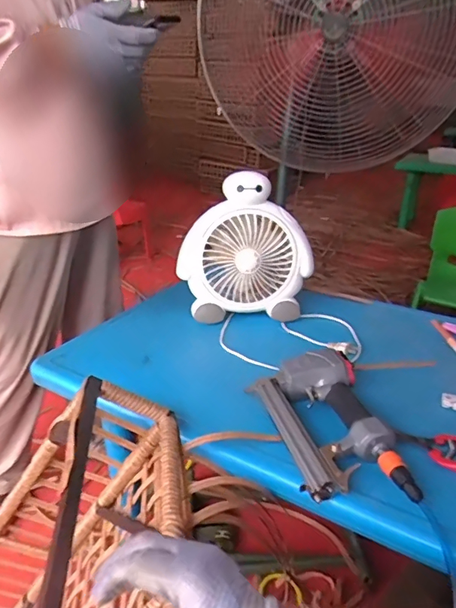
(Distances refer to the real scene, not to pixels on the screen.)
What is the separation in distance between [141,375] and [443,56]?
1.114 metres

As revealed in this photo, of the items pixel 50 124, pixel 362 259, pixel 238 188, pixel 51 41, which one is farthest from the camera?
pixel 362 259

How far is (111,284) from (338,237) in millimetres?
2131

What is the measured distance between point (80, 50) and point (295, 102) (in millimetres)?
806

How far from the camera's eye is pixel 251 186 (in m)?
0.844

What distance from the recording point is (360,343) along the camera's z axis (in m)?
0.863

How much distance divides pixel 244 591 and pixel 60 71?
2.328 ft

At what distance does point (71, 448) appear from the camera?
1.614 feet

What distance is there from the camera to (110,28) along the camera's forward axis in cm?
67.6

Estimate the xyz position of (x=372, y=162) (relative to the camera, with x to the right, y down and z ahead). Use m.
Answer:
(0.435, -0.426, 1.406)

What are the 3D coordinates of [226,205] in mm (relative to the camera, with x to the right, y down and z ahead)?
(-3, -182, 856)

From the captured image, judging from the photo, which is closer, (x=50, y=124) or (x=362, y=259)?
(x=50, y=124)

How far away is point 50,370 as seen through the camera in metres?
0.784

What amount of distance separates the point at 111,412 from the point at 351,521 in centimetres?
34.2

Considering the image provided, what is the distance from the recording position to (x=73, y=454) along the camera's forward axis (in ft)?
1.581

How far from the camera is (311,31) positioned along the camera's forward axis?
1218mm

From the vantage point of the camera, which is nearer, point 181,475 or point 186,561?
point 186,561

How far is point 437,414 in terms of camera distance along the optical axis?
0.686 m

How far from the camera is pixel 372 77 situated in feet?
4.343

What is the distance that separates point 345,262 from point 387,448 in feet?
6.265

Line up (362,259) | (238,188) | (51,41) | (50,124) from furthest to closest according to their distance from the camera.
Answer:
1. (362,259)
2. (238,188)
3. (50,124)
4. (51,41)

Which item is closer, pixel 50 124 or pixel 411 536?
pixel 411 536

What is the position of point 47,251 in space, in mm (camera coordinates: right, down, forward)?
(-319, -93, 823)
